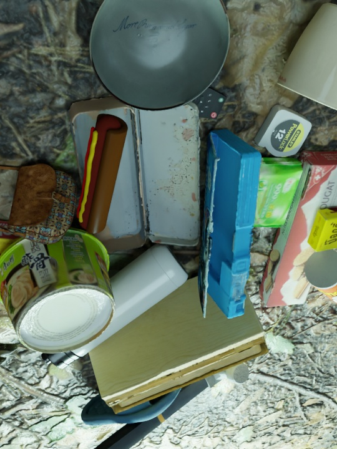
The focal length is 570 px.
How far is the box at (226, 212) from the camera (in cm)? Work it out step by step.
Opposite edges: (236, 135), (224, 314)
Actual size across the view ≈ 23.6 cm
Size in pixels = √((236 - 224)² + (314 - 135)²) = 179 px
Depth = focal length · actual size / size in pixels = 570 · 23.6 / 179 = 75.2 cm
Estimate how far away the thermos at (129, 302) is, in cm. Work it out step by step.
Opposite edges: (43, 357), (175, 259)
Actual size across the view ≈ 23.3 cm
Size in pixels = √((175 - 43)² + (357 - 259)²) = 164 px
Depth = focal length · actual size / size in pixels = 570 · 23.3 / 164 = 81.0 cm
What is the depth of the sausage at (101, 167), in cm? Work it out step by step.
Opposite edges: (111, 114), (85, 230)
Actual size across the view ≈ 13.6 cm
Size in pixels = √((111 - 85)² + (230 - 114)²) = 119 px
Depth = focal length · actual size / size in pixels = 570 · 13.6 / 119 = 65.1 cm
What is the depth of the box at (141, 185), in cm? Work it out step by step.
Opposite edges: (111, 97), (111, 252)
Actual size across the view ≈ 19.3 cm
Size in pixels = 252 - 97 = 155 px
Depth = focal length · actual size / size in pixels = 570 · 19.3 / 155 = 71.0 cm
